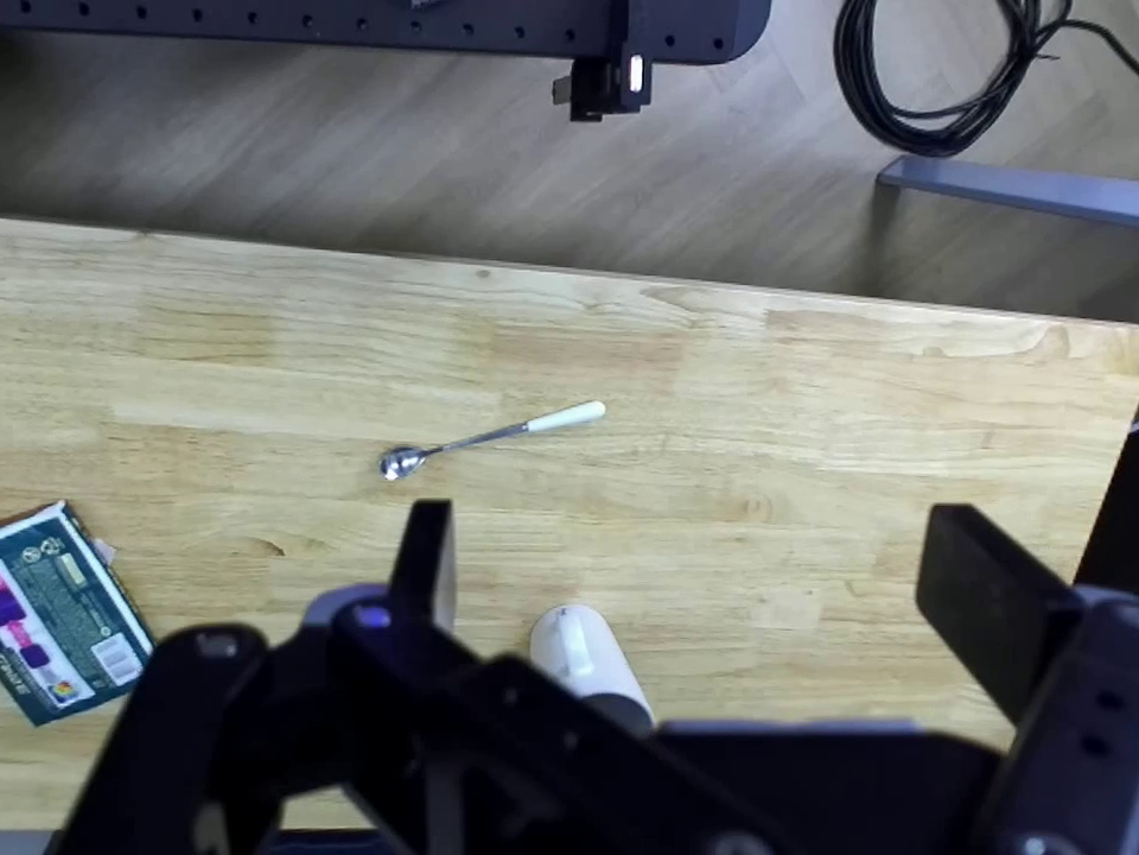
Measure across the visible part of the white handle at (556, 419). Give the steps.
Physical span ≈ 6.3 cm
Opposite edges: (525, 427), (605, 407)
Span in pixels = √((605 - 525)² + (427 - 407)²) = 82 px
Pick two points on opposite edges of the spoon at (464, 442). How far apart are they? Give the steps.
Physical span ≈ 17.6 cm
Opposite edges: (378, 468), (600, 402)
Span in pixels = √((600 - 378)² + (468 - 402)²) = 232 px
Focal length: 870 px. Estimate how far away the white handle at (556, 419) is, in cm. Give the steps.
Depth = focal length · physical span / span in pixels = 870 · 6.3 / 82 = 66.8 cm
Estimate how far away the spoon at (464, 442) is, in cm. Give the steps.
Depth = focal length · physical span / span in pixels = 870 · 17.6 / 232 = 66.0 cm
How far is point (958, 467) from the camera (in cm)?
72.9
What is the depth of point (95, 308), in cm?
60.5
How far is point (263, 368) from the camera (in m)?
0.63
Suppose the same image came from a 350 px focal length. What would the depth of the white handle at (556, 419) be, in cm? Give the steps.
Depth = focal length · physical span / span in pixels = 350 · 6.3 / 82 = 26.9 cm
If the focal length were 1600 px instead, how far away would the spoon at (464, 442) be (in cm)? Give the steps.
Depth = focal length · physical span / span in pixels = 1600 · 17.6 / 232 = 121.4 cm
